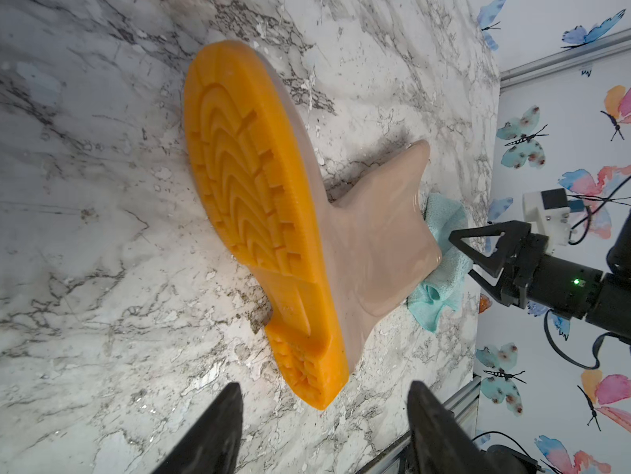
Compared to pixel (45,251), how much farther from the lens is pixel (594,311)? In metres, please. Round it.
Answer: 0.15
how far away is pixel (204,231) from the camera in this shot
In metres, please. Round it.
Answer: 0.19
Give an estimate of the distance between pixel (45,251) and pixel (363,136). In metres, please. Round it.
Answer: 0.28
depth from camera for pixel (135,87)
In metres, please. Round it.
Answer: 0.16
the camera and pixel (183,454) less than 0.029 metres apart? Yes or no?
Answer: No
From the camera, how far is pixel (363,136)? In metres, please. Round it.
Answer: 0.30
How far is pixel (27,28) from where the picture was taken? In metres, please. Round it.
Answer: 0.13
